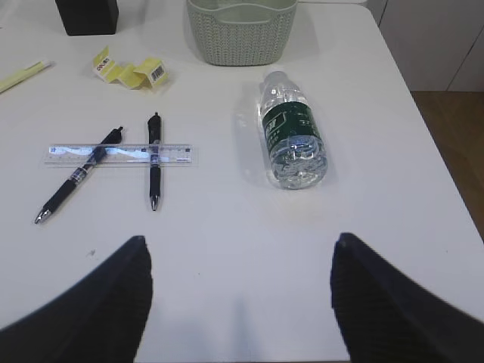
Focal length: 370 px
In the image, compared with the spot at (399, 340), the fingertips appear higher.
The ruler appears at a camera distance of 0.430 m.
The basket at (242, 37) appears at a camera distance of 0.506 m.
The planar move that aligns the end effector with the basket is 0.011 m right and 0.025 m up.
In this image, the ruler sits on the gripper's left.
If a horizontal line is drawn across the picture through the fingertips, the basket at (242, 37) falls above it.
